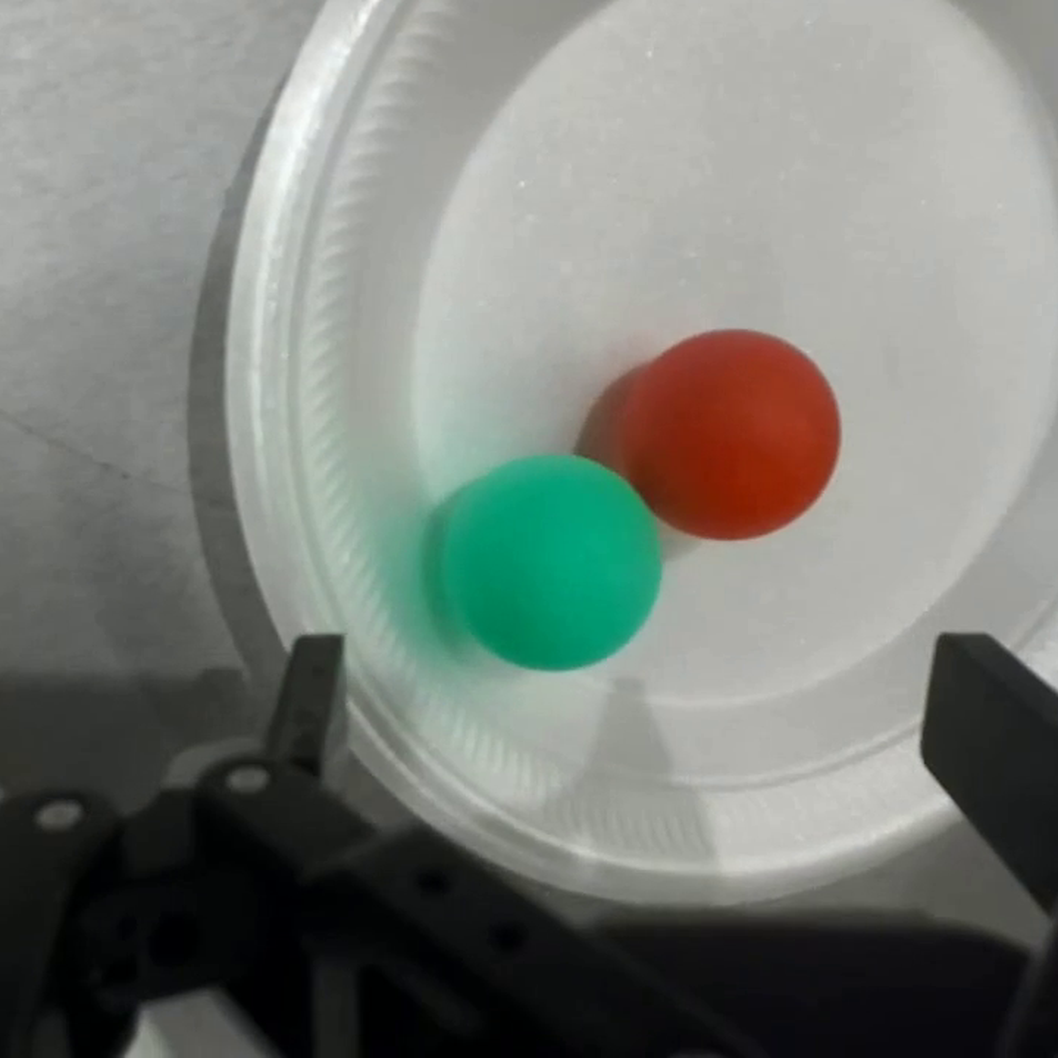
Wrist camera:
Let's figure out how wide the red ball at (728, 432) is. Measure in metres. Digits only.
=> 0.041
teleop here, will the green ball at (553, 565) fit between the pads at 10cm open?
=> Yes.
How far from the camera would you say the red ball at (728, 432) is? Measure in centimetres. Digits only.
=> 19.3
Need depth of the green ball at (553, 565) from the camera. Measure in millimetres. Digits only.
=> 193
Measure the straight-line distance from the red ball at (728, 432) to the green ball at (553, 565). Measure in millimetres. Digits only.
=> 39
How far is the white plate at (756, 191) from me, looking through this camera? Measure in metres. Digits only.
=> 0.214
